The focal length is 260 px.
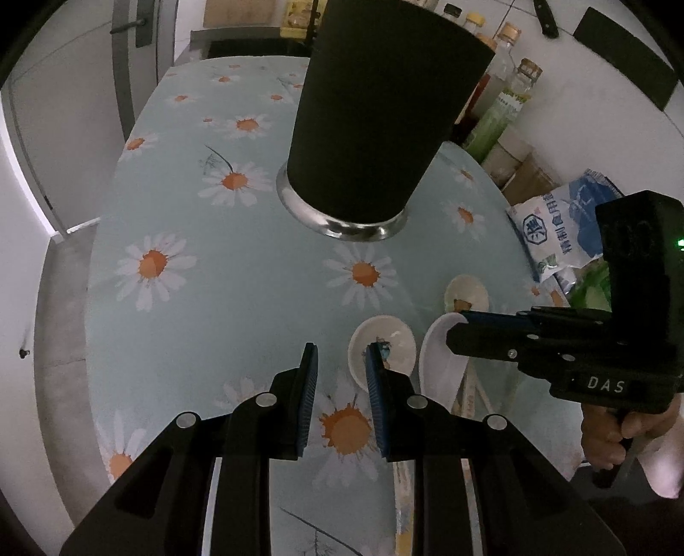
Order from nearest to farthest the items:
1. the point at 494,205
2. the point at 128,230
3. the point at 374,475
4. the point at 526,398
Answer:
the point at 374,475
the point at 128,230
the point at 526,398
the point at 494,205

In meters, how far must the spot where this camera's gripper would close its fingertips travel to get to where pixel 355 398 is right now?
0.032

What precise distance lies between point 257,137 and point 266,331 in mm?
207

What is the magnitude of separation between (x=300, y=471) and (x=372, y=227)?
0.563 feet

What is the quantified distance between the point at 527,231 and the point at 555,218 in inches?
1.76

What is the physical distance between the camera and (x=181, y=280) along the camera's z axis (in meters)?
0.145

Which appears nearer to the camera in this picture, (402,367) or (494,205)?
(402,367)

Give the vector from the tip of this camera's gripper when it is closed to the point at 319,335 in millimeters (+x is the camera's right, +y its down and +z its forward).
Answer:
(-14, -6, 24)

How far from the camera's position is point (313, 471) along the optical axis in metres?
0.114

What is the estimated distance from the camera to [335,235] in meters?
0.193

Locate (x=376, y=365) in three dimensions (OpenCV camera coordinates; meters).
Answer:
(0.013, 0.032, 0.102)

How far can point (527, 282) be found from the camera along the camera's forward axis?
24.0cm

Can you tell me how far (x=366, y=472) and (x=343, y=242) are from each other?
0.509 feet

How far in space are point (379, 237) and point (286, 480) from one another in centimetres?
17.8

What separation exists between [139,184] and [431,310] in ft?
0.880

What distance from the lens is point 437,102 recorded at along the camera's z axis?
0.364ft

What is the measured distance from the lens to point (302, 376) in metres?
0.094

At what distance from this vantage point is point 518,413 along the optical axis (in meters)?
0.161

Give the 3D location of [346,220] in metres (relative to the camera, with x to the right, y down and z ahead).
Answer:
(0.002, -0.048, 0.190)

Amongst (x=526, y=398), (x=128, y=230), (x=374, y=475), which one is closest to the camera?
(x=374, y=475)

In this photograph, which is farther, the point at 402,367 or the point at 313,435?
the point at 402,367

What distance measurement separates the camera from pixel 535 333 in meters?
0.112

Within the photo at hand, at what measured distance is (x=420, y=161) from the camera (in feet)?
0.512

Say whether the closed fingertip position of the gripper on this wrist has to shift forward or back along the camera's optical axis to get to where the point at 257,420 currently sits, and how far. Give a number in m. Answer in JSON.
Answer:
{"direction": "back", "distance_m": 0.061}

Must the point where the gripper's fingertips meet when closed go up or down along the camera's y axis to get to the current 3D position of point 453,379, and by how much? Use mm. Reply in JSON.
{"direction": "down", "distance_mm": 23}

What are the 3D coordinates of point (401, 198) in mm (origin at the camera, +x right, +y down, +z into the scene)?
(43, -66, 189)

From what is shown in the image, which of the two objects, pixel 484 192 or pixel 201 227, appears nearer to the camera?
pixel 201 227
